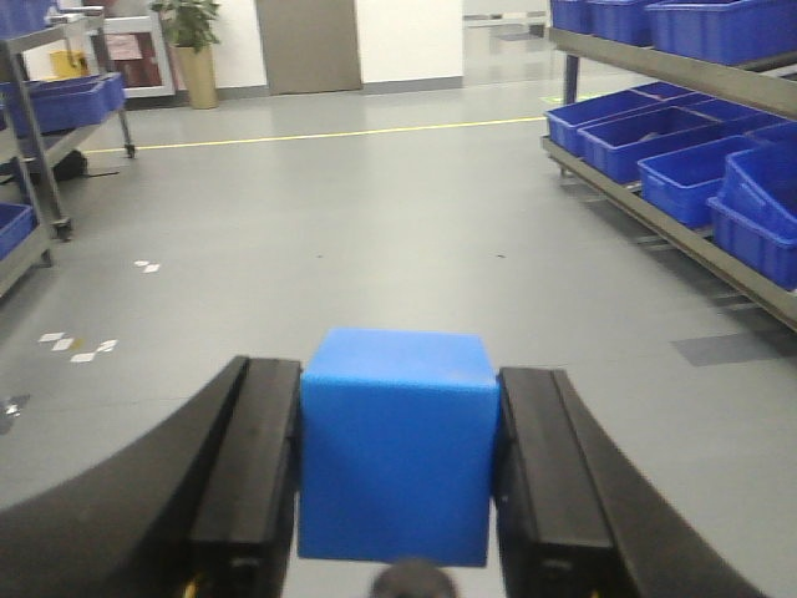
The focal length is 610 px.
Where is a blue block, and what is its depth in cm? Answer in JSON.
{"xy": [400, 405], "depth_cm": 10.7}
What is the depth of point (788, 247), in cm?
160.6
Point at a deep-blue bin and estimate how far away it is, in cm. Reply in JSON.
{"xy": [635, 130], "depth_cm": 266.0}
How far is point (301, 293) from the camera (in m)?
2.24
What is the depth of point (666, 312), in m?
1.99
